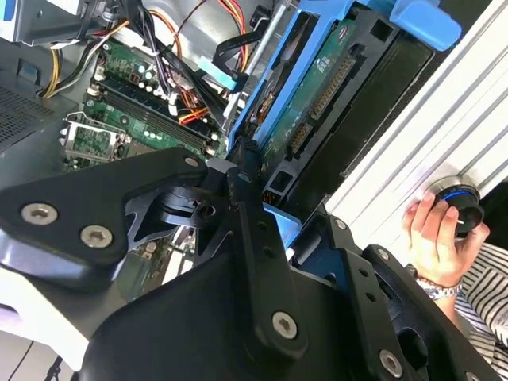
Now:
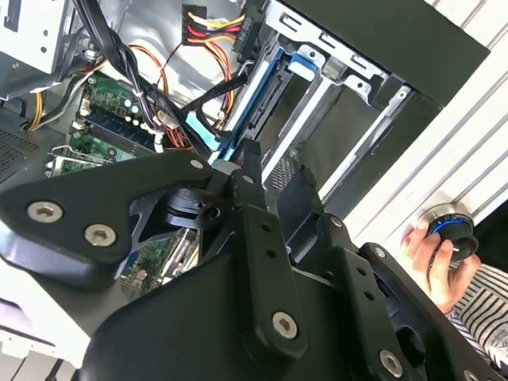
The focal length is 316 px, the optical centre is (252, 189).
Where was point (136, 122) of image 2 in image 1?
[149, 88]
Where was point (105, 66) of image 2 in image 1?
[120, 31]
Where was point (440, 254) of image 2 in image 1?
[445, 220]
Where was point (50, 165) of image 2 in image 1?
[64, 132]
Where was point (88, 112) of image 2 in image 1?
[103, 77]
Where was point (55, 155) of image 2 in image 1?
[70, 121]
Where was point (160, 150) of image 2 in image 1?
[174, 113]
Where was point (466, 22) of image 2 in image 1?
out of view
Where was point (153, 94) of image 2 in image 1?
[168, 55]
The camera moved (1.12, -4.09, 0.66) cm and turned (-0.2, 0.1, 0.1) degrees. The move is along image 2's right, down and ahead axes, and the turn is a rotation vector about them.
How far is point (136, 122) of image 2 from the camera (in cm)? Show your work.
In image 1: (149, 88)
Lens distortion: small
Without the rotation = (149, 88) rotated by (0.2, -0.1, -0.1) degrees = (148, 87)
Parallax in y = 87 − 122 = -35 px
Pixels from centre = 87 − 189 = -102 px
Depth = (focal length × move down − pixels from centre × move ahead) / parallax = (316 × (-4.09) − (-102) × 0.66) / (-35) = (-1292.44 − (-67.32)) / (-35) = -1225.12 / (-35) = 35.0 cm
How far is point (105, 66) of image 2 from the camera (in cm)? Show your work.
In image 1: (120, 31)
Lens distortion: small
Without the rotation = (120, 31) rotated by (0.2, -0.1, -0.1) degrees = (119, 30)
Parallax in y = 30 − 66 = -36 px
Pixels from centre = 30 − 189 = -159 px
Depth = (focal length × move down − pixels from centre × move ahead) / parallax = (316 × (-4.09) − (-159) × 0.66) / (-36) = (-1292.44 − (-104.94)) / (-36) = -1187.5 / (-36) = 33.0 cm
